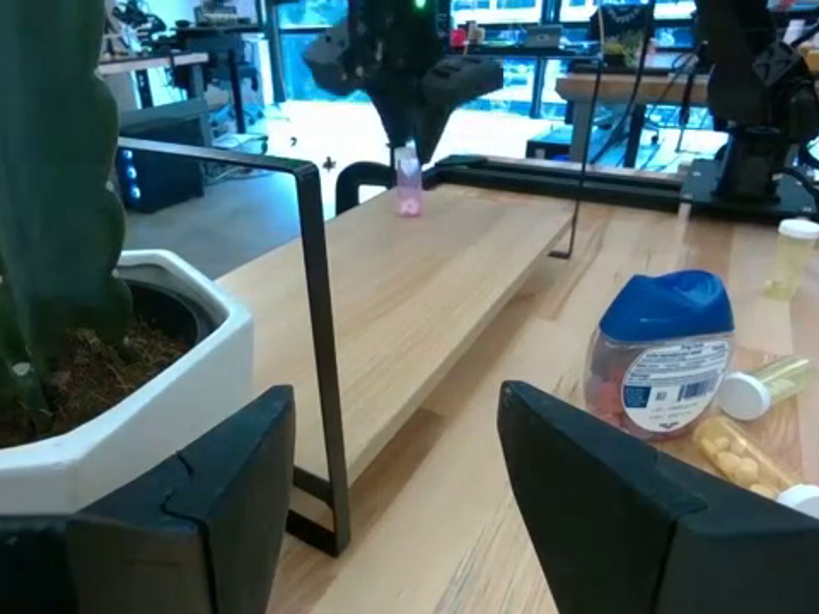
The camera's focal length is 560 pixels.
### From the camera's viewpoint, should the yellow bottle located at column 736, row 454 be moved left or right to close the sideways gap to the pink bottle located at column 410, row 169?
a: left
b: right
a

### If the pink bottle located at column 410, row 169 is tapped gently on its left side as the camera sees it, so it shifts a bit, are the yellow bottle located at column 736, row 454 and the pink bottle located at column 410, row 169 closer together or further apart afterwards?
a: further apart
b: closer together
b

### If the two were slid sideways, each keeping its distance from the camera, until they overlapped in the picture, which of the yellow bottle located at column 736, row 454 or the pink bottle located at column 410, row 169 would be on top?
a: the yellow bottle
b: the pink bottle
a

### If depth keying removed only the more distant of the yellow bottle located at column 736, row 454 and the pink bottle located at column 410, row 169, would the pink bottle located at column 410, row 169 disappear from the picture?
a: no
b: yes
b

